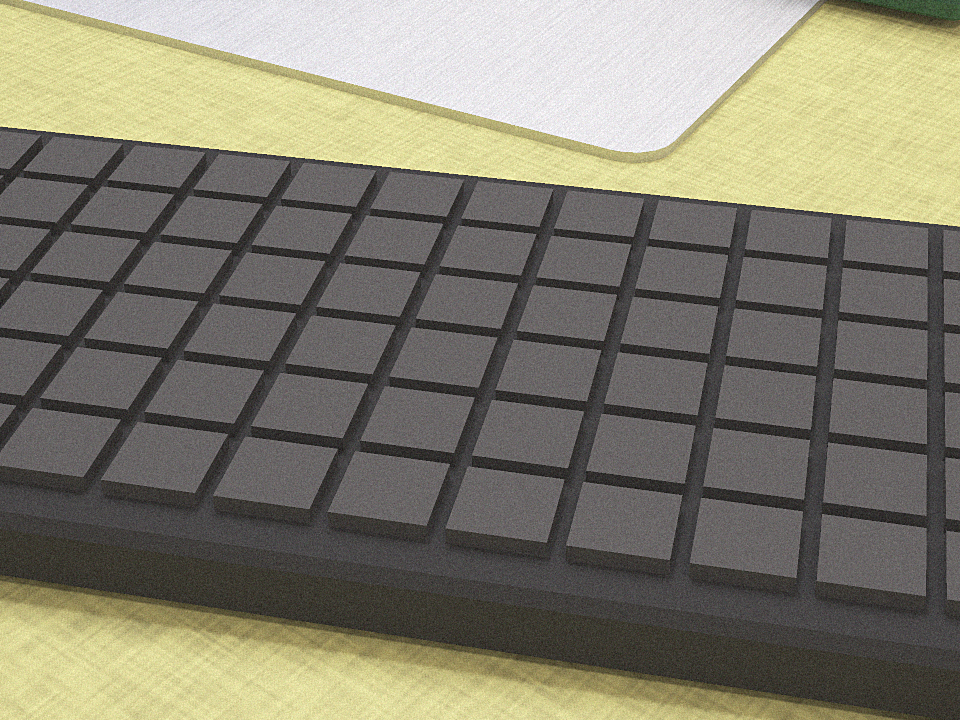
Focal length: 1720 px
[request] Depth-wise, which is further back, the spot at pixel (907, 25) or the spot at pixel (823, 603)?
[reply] the spot at pixel (907, 25)
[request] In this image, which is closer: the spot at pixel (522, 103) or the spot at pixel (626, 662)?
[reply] the spot at pixel (626, 662)
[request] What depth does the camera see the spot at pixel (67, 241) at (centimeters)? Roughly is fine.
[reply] 34 centimetres
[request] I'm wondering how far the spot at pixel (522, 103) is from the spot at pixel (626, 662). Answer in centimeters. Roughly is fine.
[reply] 19 centimetres
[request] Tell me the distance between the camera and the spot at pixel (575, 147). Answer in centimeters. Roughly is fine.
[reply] 41 centimetres
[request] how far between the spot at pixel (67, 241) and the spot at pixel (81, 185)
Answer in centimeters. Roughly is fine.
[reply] 2 centimetres
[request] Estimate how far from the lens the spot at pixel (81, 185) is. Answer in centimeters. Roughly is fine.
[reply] 36 centimetres
